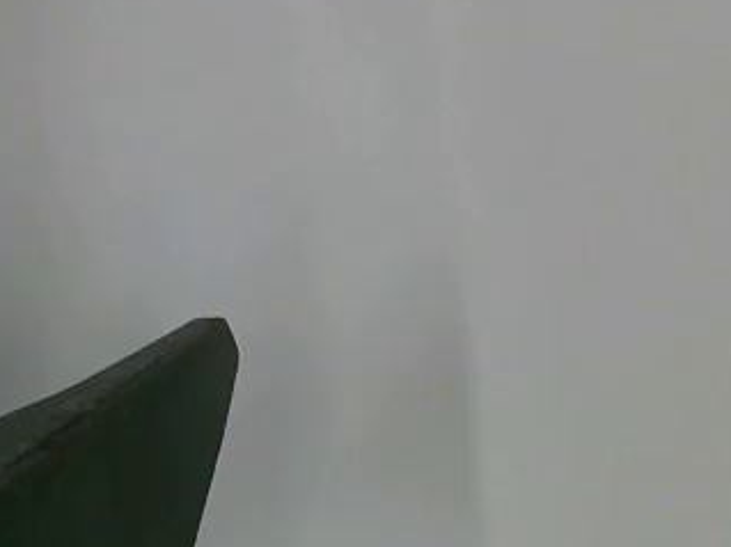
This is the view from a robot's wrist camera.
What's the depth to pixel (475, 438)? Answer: about 23.8 cm
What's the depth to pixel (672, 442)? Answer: about 25.6 cm
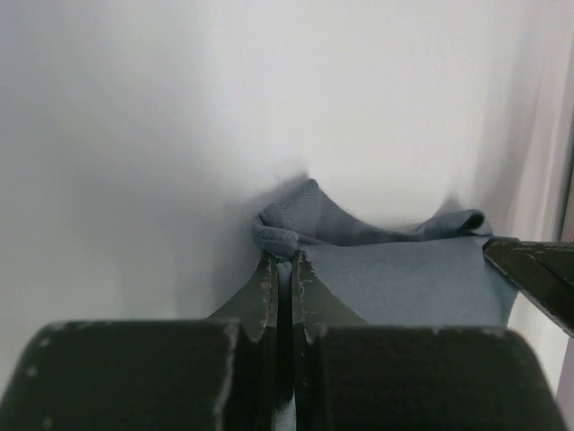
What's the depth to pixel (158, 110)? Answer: about 12.1 cm
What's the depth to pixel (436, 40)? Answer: about 21.1 cm
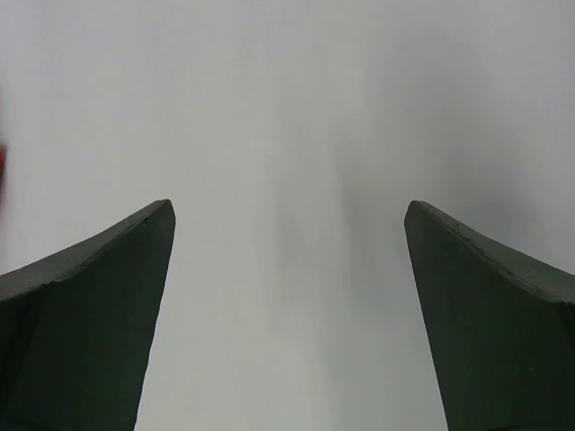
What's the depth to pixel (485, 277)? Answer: about 8.9 cm
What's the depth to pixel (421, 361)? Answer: about 19.9 cm
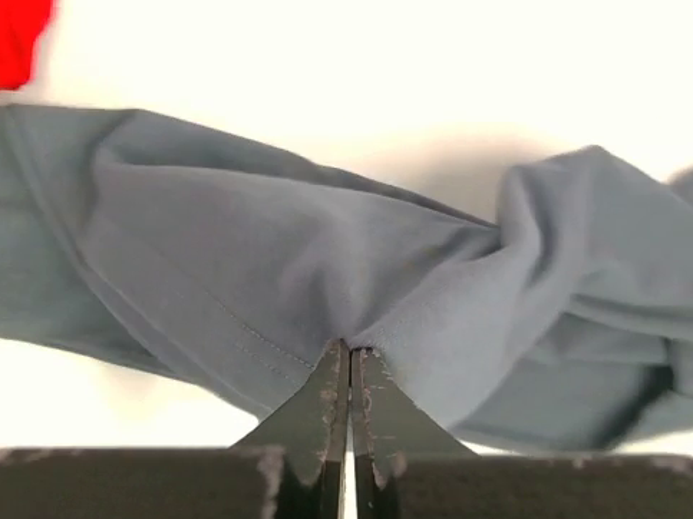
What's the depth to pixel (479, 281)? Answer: about 20.7 cm
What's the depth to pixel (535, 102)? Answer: about 31.7 cm
